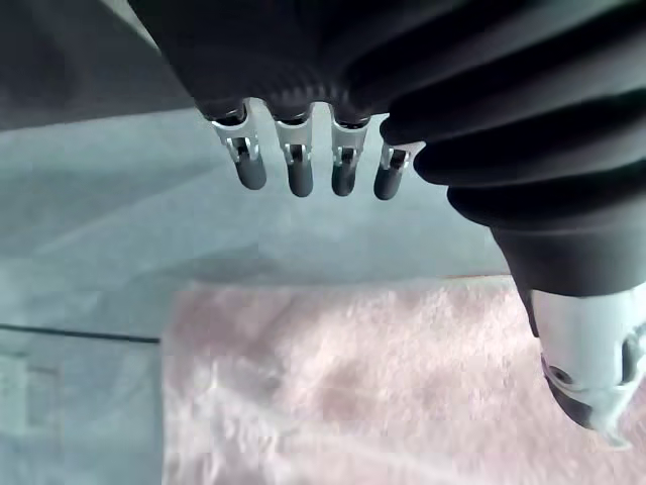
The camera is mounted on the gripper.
Question: Is the surface at column 263, row 51 further away from the camera than the surface at column 300, row 124?
Answer: No.

Question: Which is at less depth: the surface at column 615, row 376 or the surface at column 593, row 447? Tell me briefly.
Answer: The nearer one is the surface at column 615, row 376.

Question: Estimate the true distance between the surface at column 263, row 51 and the surface at column 46, row 92. Tell me briefly.
Answer: Roughly 28.2 centimetres in a straight line.

Question: How far apart, point to point, are the surface at column 292, row 105 and the surface at column 200, row 49? Tell me briefly.
Answer: That's roughly 2.6 centimetres.

Question: Give me the range from the camera to the surface at column 200, row 49. Tell me briefly.
Answer: Depth: 6.8 centimetres.

